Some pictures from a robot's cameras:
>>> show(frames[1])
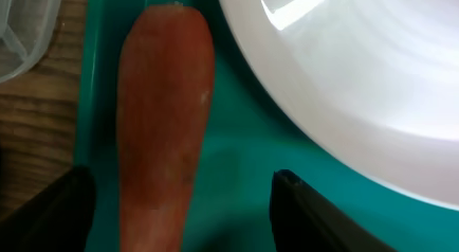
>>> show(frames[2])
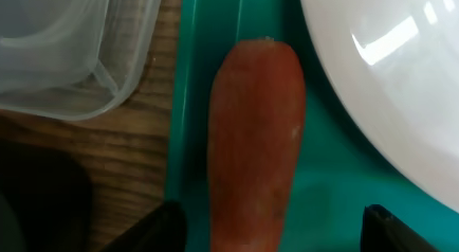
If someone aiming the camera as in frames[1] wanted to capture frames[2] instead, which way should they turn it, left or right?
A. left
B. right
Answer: A
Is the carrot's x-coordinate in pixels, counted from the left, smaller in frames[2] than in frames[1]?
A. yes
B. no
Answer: B
